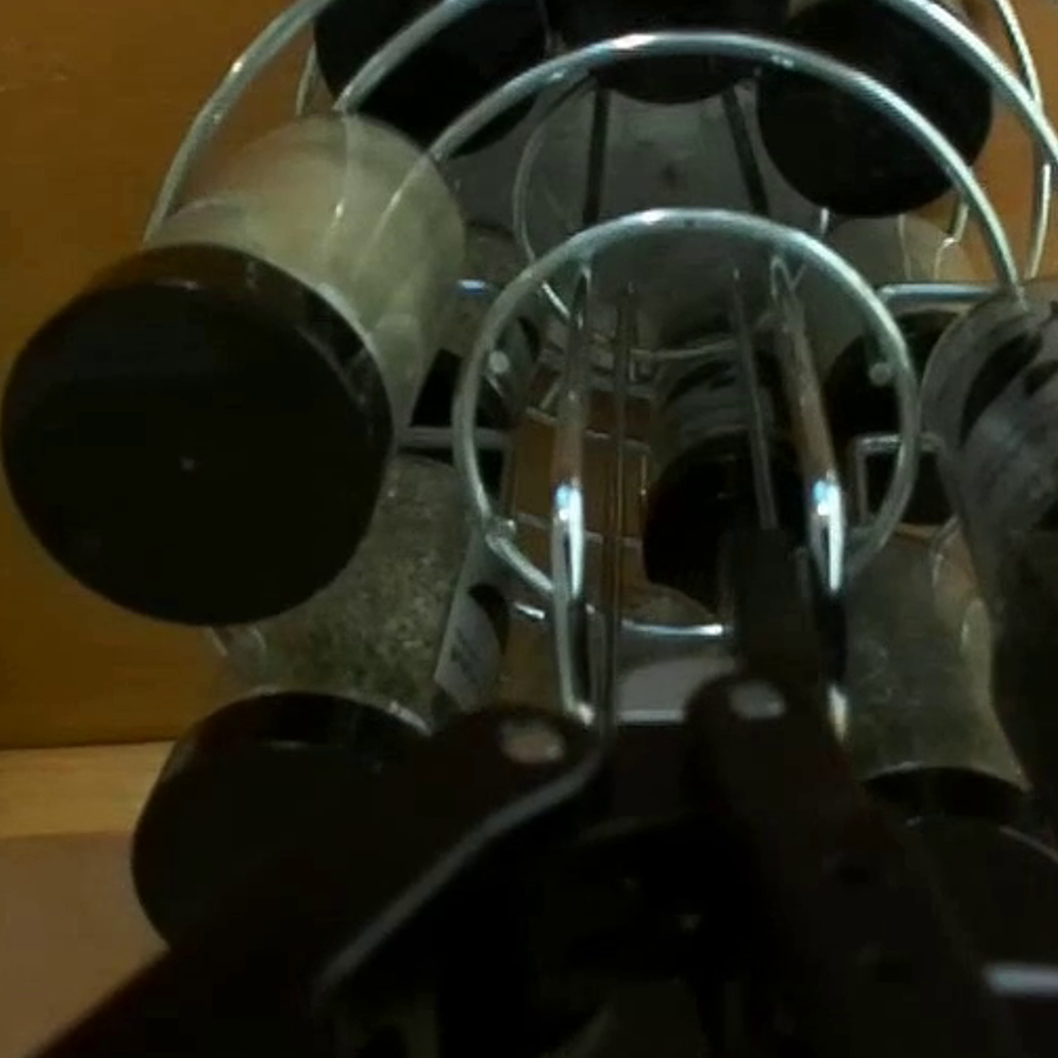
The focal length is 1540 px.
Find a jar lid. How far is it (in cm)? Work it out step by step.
Pixel: (200, 404)
Opposite edges: (67, 305), (335, 573)
Size in the image = √((335 − 67)² + (573 − 305)²) = 379 px
Actual size ≈ 4.3 cm
Depth = focal length × actual size ÷ size in the image = 1540 × 4.3 ÷ 379 = 17.5 cm
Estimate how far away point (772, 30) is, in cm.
23.1
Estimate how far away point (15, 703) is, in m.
0.448
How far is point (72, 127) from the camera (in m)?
0.380
